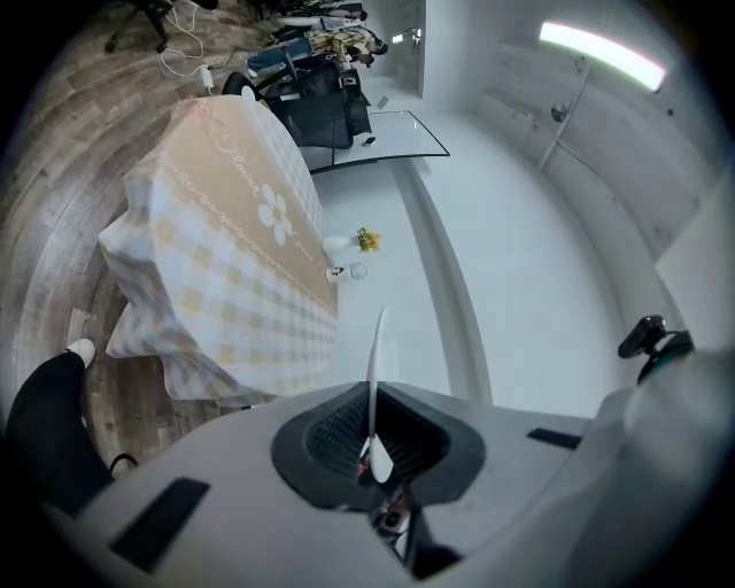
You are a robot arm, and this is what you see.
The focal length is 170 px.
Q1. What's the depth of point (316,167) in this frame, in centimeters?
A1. 107

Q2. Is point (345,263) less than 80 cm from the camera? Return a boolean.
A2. false

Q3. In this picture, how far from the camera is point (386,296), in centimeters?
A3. 99

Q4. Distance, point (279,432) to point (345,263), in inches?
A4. 43

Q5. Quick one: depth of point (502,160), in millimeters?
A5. 1242

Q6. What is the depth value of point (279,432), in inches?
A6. 2

